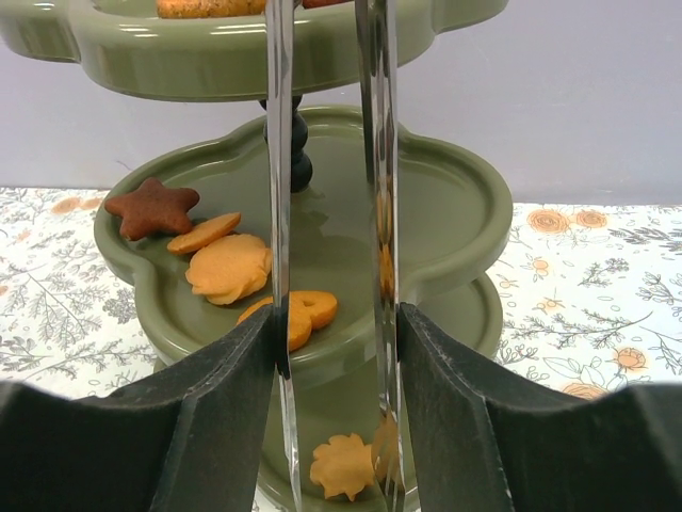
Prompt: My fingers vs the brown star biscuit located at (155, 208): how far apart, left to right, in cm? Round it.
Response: About 11 cm to the left.

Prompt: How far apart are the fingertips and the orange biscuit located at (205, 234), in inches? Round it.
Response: The orange biscuit located at (205, 234) is 4 in away.

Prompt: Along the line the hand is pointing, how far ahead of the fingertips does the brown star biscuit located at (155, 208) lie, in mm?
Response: Looks like 94 mm.

